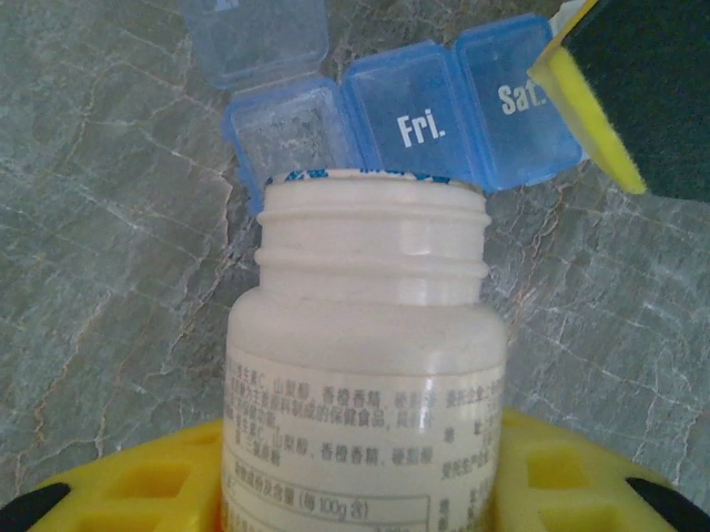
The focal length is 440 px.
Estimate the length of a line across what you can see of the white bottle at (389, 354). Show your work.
Physical size ≈ 4.3 cm
Edges: (226, 349), (505, 358)
Size in pixels = √((505 - 226)² + (358 - 349)²) = 279 px
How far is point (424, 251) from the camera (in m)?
0.061
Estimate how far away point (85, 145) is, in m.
0.109
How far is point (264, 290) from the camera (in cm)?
6.7
